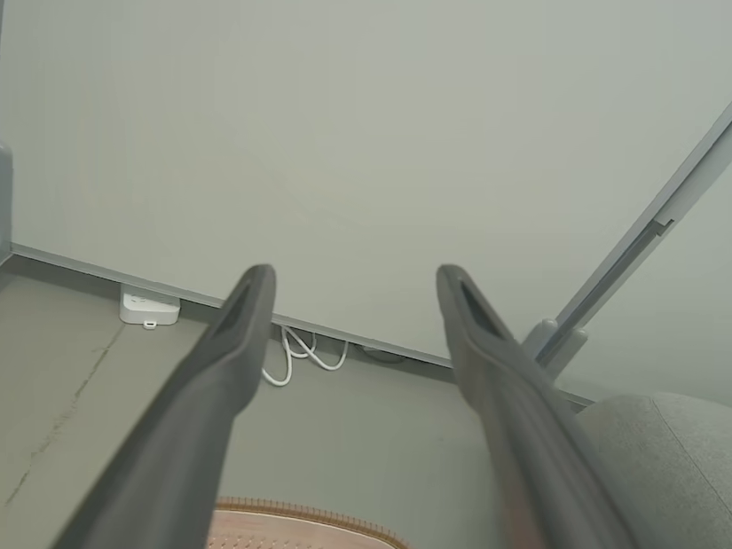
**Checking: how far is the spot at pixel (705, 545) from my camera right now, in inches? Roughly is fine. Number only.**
17

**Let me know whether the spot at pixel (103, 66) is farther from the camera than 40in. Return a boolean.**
false

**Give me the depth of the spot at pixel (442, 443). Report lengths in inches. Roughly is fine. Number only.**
32

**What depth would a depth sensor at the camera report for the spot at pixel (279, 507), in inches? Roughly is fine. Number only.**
18

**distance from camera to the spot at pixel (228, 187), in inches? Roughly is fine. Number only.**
25

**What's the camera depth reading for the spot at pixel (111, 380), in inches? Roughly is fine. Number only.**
26

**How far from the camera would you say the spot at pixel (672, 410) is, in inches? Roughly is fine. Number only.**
22

